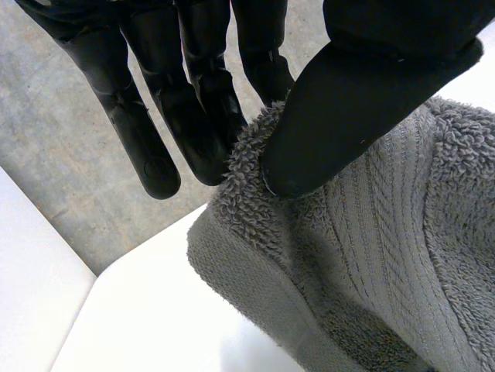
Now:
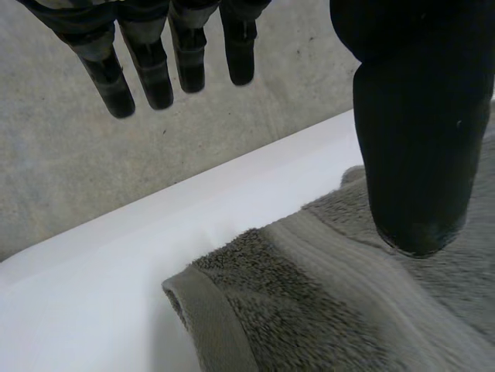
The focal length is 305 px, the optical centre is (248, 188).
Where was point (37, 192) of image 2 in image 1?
[120, 209]
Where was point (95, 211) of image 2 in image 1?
[169, 219]
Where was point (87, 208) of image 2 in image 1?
[162, 217]
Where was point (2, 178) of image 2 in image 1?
[91, 201]
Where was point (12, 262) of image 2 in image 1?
[111, 271]
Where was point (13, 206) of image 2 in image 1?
[103, 224]
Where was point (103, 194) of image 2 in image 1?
[174, 203]
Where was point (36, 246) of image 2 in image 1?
[126, 255]
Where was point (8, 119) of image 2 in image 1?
[89, 150]
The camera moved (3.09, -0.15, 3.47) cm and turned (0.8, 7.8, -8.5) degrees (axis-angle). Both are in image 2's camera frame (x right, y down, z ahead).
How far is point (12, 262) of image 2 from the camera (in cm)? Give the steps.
In image 1: (111, 271)
Lens distortion: small
Without the rotation = (111, 271) rotated by (-0.8, -7.8, 8.5) degrees = (45, 256)
Shift in x = 45 - 12 = 33 px
Pixels from centre = 45 - 248 = -203 px
Depth = (focal length * move right - pixels from centre * move ahead) / shift = (305 * 3.09 - (-203) * 3.47) / 33 = (942.45 - (-704.41)) / 33 = 1646.86 / 33 = 49.9 cm
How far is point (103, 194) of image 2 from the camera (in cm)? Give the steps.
In image 1: (174, 203)
Lens distortion: small
Without the rotation = (174, 203) rotated by (-0.8, -7.8, 8.5) degrees = (127, 193)
Shift in x = 127 - 103 = 24 px
Pixels from centre = 127 - 248 = -121 px
Depth = (focal length * move right - pixels from centre * move ahead) / shift = (305 * 3.09 - (-121) * 3.47) / 24 = (942.45 - (-419.87)) / 24 = 1362.32 / 24 = 56.8 cm
